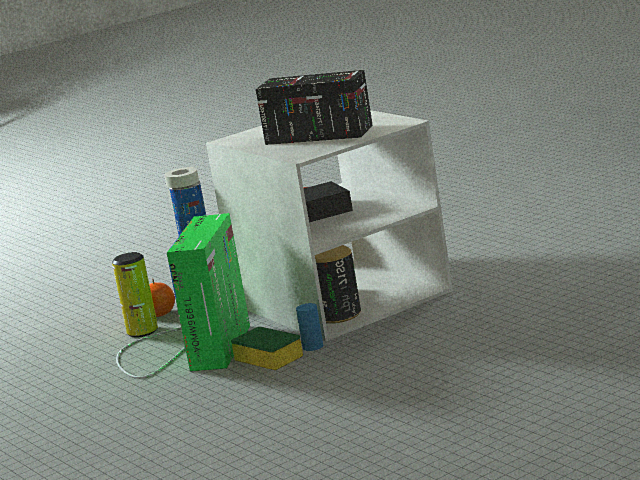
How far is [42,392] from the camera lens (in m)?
2.543

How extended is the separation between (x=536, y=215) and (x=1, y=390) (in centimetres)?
102.8

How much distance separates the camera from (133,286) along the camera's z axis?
8.792ft

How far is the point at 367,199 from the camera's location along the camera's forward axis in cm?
273.8

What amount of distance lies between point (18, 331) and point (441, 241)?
2.485 feet

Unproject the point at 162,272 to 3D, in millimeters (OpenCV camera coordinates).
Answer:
(-291, 60, 3023)

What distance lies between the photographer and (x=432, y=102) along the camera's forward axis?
3.958 metres

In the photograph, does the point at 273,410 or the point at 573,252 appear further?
the point at 573,252

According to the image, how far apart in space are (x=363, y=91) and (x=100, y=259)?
2.645ft

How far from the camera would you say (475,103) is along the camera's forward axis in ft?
12.728

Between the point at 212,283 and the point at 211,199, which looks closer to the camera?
the point at 212,283

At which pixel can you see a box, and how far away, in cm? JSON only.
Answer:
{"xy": [208, 291], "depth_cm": 247.8}

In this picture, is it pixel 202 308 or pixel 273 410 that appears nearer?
pixel 273 410

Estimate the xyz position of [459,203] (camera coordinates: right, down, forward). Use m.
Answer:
(0.267, -0.070, 3.139)

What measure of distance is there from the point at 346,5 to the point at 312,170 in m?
2.030

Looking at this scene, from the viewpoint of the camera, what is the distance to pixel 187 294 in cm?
248.5

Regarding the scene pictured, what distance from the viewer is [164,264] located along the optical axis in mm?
3068

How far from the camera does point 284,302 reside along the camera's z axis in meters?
2.632
